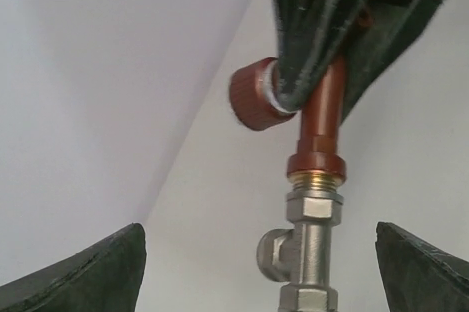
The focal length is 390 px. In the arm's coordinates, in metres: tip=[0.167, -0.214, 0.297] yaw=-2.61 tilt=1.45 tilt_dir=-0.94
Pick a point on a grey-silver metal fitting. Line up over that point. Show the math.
Grey-silver metal fitting: at (312, 256)
Where the gripper would land: (284, 245)
Error right in the picture ≈ 0.014 m
Error up in the picture ≈ -0.008 m
Picture right, in the arm's axes = (cos(yaw), sin(yaw)) = (cos(-2.61), sin(-2.61)) = (-0.862, -0.507)
Picture up, in the arm's axes = (-sin(yaw), cos(yaw)) = (0.507, -0.862)
Move = error right × picture right + error up × picture up = 0.014 × (-0.862, -0.507) + (-0.008) × (0.507, -0.862) = (-0.016, 0.000) m
New position = tip + move = (0.167, -0.214) + (-0.016, 0.000) = (0.151, -0.214) m
Length of the move = √((-0.016)² + 0.000²) = 0.016 m
Already lined up (within 0.02 m)? 0.016 < 0.02, so yes
